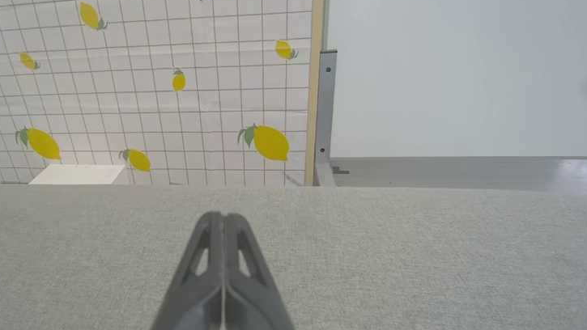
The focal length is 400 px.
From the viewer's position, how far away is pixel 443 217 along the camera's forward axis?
1.340 feet

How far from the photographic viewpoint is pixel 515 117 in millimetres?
1135

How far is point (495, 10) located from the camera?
40.05 inches

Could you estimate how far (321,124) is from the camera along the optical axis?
1095mm

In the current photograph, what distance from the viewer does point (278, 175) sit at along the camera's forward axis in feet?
3.22

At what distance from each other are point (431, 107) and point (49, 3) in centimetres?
94.5

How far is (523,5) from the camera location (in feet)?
3.33

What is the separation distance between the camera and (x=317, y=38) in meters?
0.85

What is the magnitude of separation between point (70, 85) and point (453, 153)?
39.37 inches

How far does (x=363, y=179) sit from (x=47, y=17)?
2.978ft

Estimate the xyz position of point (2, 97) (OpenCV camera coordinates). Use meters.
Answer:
(-0.714, -0.174, 0.882)

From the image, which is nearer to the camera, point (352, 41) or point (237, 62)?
point (237, 62)

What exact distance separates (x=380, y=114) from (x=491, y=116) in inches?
10.61

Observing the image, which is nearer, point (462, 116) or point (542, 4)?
point (542, 4)

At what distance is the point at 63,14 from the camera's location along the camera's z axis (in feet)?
2.64

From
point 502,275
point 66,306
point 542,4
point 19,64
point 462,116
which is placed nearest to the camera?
point 66,306

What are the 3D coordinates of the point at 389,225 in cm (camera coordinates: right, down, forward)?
(8.7, 5.6, 39.2)

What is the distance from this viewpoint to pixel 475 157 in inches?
46.63

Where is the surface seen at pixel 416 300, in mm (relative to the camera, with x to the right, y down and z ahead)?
(86, 97, 302)

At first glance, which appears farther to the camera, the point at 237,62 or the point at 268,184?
the point at 268,184

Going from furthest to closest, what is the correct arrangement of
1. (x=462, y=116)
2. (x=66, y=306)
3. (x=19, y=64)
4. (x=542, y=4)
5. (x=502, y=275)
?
(x=462, y=116) > (x=542, y=4) > (x=19, y=64) > (x=502, y=275) > (x=66, y=306)

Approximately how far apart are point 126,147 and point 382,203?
2.384 feet

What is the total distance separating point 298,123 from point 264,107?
0.280ft
